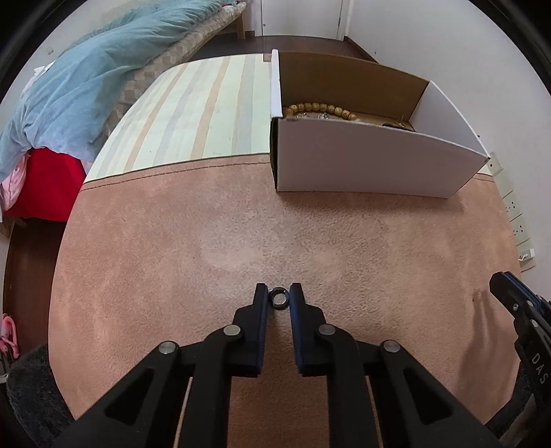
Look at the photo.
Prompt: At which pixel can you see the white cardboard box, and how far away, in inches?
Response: (362,161), 5 inches

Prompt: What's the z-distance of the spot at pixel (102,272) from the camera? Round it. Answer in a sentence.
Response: I'd estimate 5 inches.

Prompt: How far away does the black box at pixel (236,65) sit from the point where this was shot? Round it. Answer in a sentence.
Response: I'd need a view that shows the black box, and this one doesn't.

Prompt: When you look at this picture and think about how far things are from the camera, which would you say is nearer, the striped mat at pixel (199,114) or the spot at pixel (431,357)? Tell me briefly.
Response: The spot at pixel (431,357), I think.

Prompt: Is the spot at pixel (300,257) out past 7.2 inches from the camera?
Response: no

